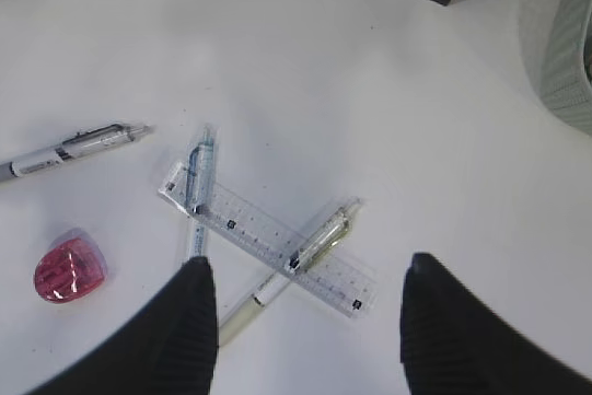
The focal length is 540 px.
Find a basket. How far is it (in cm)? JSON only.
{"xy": [566, 37], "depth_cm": 31.6}
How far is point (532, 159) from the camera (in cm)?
37.3
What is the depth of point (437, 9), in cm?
38.5
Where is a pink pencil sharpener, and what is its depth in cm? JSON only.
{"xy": [69, 271], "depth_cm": 36.1}
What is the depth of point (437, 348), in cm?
9.4
